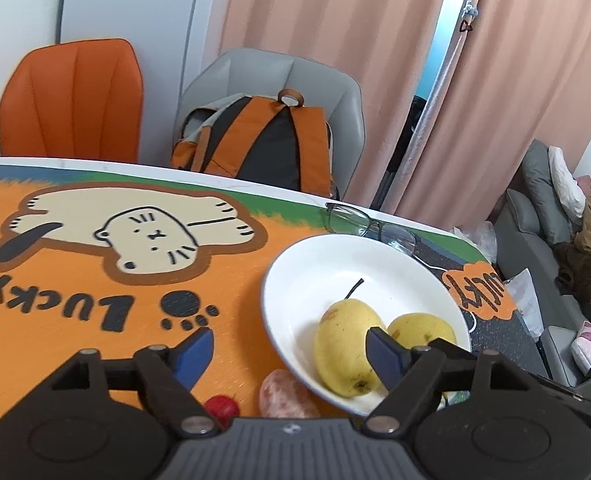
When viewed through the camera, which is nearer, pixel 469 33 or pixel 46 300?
pixel 46 300

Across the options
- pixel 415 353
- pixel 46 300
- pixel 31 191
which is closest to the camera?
pixel 415 353

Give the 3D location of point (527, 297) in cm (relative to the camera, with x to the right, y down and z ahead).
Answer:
(120.1, 27.5, 128.5)

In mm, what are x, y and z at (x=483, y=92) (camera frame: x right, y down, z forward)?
(976, -781, 1299)

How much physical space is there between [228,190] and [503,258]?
6.072 feet

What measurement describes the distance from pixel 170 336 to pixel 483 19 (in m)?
1.74

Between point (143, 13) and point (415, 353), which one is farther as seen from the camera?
point (143, 13)

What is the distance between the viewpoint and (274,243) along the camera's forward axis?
1.208 feet

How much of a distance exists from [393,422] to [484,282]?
0.46m

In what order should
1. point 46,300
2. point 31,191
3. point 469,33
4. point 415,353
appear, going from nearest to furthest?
1. point 415,353
2. point 46,300
3. point 31,191
4. point 469,33

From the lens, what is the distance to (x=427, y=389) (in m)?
0.07

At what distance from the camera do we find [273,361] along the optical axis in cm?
24.7

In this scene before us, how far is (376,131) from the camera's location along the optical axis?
1483 millimetres

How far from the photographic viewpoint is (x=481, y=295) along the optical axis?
1.300 feet

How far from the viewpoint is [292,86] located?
750 mm

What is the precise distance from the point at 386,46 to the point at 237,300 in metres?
1.42

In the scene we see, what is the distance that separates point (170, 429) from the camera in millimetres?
56

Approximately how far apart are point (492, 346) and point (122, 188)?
526 mm

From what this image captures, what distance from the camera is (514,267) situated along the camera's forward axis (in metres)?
1.54

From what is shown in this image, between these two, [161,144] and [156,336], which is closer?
[156,336]

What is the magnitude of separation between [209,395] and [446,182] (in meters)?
1.78

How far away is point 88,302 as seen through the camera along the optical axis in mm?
237

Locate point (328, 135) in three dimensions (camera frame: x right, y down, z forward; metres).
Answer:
(0.074, -0.238, 0.690)
